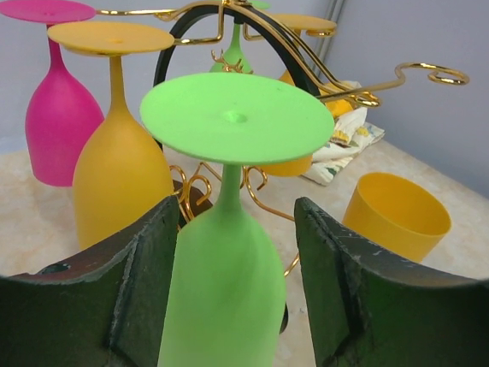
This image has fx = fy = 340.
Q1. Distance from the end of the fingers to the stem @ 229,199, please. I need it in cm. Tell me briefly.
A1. The stem @ 229,199 is located 0.8 cm from the end effector's fingertips.

